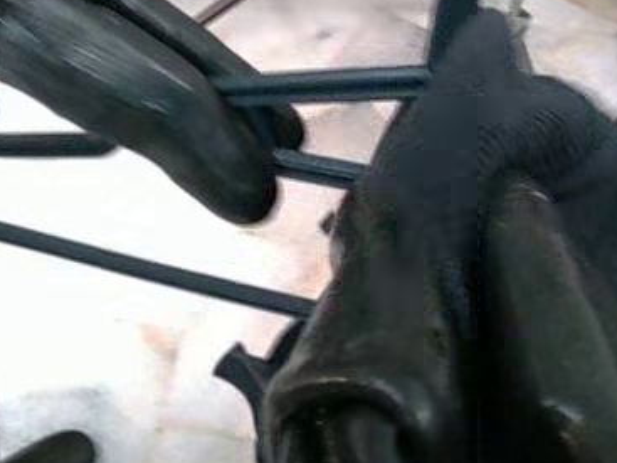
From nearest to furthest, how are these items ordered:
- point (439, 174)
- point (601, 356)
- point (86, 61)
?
point (601, 356) → point (439, 174) → point (86, 61)

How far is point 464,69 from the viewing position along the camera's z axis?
9.7 centimetres

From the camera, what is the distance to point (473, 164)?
82 mm

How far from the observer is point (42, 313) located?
0.890 m

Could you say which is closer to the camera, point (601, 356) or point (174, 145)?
point (601, 356)

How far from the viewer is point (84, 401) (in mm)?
844

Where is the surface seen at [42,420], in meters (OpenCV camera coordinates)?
(-0.302, 0.214, 0.833)

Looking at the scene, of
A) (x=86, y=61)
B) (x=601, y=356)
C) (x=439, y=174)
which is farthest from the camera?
(x=86, y=61)

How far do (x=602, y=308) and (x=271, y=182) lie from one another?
9.8 cm

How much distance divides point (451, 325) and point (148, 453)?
81.4 cm

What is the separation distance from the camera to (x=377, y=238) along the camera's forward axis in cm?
7.1

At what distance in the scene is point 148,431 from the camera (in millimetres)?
829

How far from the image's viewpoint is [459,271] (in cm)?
7.0

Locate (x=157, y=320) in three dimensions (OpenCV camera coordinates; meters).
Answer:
(-0.188, 0.110, 0.892)

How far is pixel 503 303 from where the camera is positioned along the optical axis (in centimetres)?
6.5

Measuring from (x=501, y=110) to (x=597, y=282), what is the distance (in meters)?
0.033

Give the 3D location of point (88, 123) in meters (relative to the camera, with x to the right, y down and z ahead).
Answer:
(-0.044, -0.022, 0.141)

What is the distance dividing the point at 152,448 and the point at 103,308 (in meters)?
0.186

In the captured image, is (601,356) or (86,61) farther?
(86,61)

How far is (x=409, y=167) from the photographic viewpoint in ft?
0.266

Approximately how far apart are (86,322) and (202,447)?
215 mm

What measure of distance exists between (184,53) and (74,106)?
26mm
